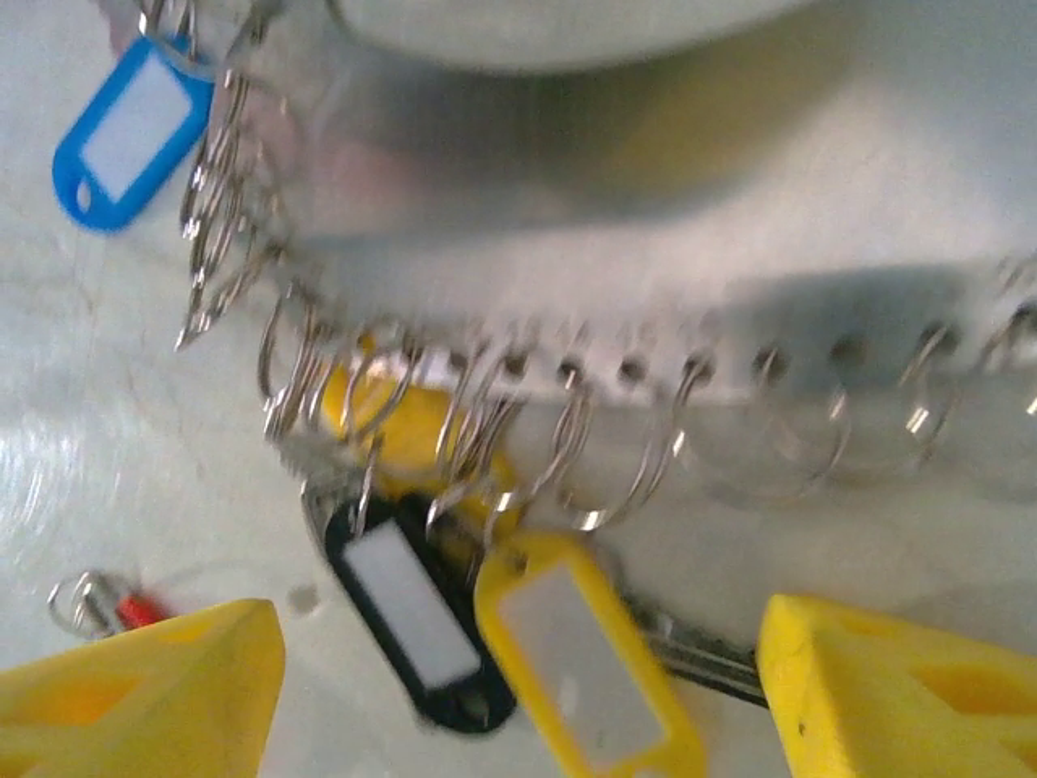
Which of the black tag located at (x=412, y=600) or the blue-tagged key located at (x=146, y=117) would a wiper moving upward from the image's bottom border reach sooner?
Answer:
the black tag
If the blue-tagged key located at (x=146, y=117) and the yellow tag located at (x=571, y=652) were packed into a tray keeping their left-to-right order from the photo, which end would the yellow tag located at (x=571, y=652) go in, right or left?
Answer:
right
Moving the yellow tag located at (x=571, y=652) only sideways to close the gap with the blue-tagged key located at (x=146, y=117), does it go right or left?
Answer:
left
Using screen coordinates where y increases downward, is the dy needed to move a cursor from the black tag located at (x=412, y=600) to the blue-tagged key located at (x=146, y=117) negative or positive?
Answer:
negative
